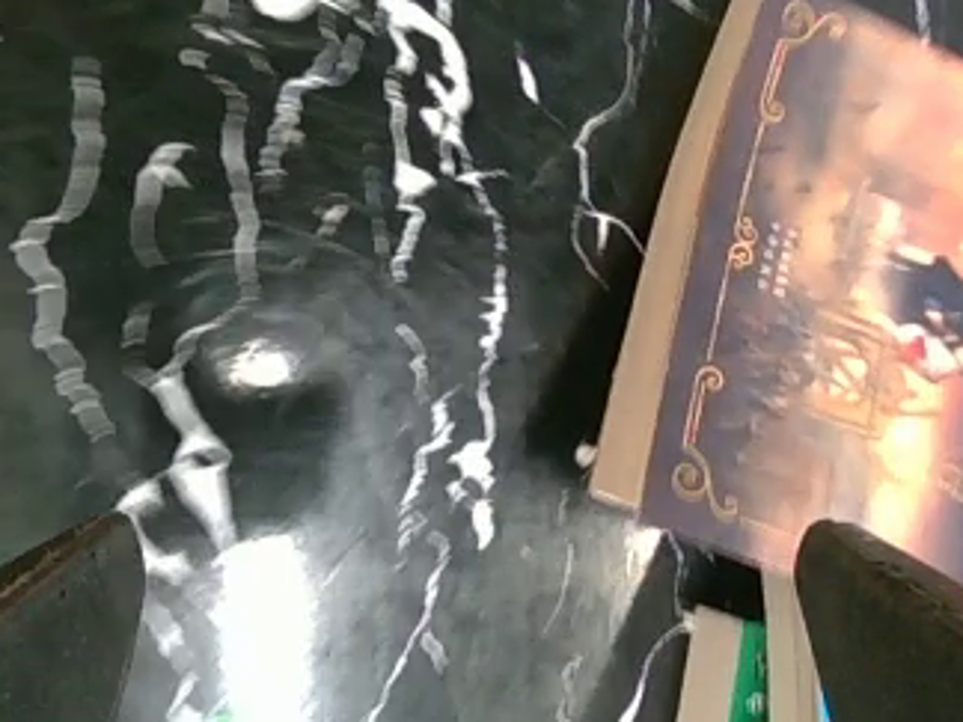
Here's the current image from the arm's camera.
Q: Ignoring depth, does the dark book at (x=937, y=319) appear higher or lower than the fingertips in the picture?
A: Higher
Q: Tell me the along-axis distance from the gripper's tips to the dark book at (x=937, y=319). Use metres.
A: Approximately 0.122 metres
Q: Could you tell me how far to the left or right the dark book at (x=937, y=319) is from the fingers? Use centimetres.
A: 11.1 centimetres to the right
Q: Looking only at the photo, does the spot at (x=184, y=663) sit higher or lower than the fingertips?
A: Lower
